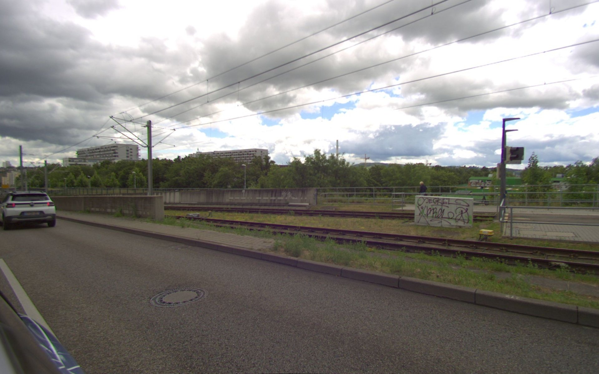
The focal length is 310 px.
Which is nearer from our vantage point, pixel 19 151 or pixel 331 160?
pixel 331 160

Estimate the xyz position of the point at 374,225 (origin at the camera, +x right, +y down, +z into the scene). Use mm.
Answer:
(3656, 1765, 14255)

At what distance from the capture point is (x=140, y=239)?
990 cm

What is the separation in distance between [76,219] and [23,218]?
489 centimetres

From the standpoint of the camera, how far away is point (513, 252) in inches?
318

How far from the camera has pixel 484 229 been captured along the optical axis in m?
11.7

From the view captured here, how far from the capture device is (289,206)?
23624mm

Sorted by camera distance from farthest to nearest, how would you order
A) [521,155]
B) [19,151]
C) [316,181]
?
[19,151] → [316,181] → [521,155]

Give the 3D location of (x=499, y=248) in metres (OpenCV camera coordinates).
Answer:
(5.74, 1.70, 8.75)

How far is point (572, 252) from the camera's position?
7767 mm

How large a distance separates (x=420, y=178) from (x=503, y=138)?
1700 centimetres

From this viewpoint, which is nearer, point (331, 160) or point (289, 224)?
point (289, 224)

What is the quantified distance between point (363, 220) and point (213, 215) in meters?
11.2

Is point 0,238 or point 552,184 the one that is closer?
point 0,238

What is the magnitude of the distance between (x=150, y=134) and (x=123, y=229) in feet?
56.8

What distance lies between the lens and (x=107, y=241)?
378 inches

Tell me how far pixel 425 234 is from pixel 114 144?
2443cm

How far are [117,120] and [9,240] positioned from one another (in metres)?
16.5

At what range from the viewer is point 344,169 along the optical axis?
3187cm

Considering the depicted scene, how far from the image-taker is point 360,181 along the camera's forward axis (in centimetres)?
3254

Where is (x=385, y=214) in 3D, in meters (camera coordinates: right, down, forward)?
(5.25, 1.61, 17.99)

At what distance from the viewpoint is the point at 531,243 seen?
909 cm

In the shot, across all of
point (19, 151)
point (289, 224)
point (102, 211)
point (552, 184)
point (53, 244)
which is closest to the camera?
point (53, 244)
